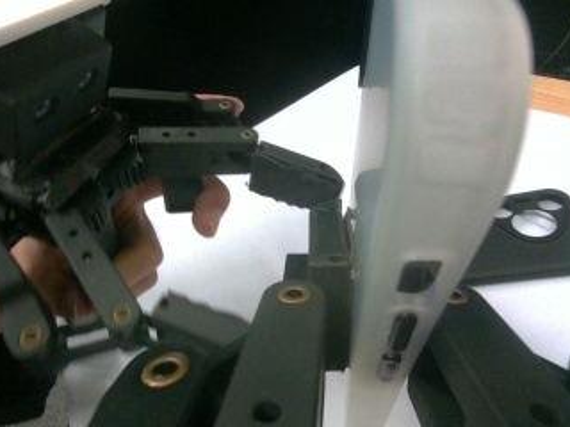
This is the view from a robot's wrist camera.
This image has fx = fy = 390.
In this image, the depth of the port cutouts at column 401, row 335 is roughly 6.6 centimetres.
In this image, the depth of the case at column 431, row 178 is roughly 4.6 centimetres.
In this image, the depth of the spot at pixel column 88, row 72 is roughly 15.3 centimetres.
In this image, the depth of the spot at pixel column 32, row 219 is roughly 15.0 centimetres.
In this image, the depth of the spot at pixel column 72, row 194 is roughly 14.7 centimetres.
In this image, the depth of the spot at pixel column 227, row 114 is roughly 18.5 centimetres.
